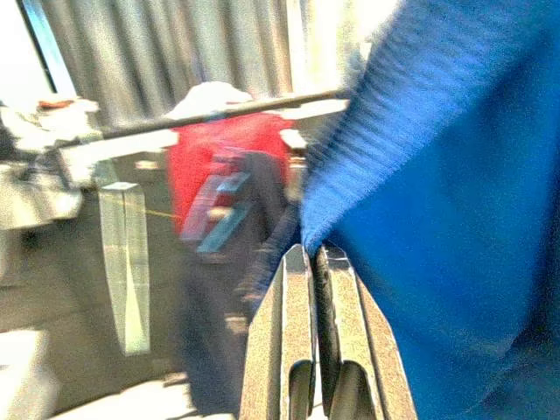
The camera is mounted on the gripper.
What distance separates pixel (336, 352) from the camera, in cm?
Roughly 7.1 cm.
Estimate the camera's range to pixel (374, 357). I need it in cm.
It's roughly 7.0 cm from the lens.
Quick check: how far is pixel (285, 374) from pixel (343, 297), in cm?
They're about 2.1 cm apart.
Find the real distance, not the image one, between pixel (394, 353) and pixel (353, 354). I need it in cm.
My estimate is 0.9 cm.
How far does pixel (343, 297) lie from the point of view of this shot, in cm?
Estimated at 7.9 cm.
